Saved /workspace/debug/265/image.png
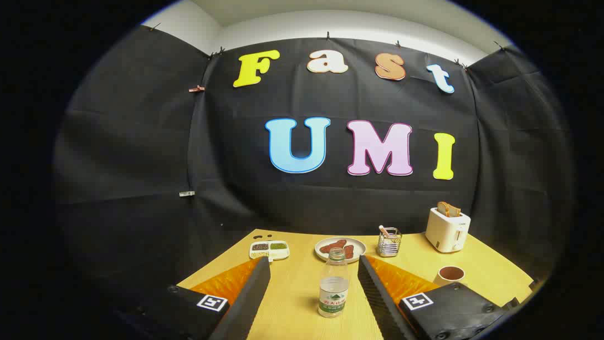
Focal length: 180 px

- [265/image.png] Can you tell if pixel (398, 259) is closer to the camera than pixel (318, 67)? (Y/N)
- Y
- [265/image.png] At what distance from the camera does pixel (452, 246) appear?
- 45.1 cm
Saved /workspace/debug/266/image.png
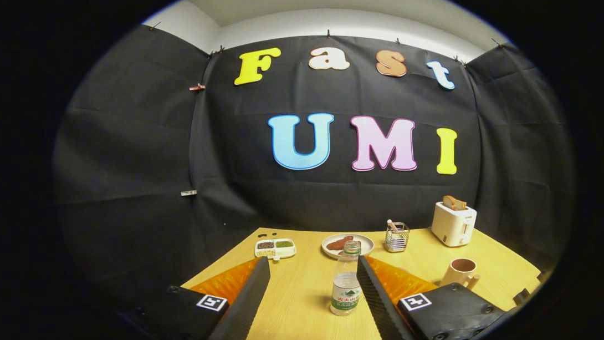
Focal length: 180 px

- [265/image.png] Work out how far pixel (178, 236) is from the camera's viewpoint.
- 76.3 cm
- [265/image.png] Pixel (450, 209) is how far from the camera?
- 54.6 cm
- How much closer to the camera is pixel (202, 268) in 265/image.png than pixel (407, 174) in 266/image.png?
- 36.3 cm
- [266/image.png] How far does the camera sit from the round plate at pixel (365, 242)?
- 63.0 cm
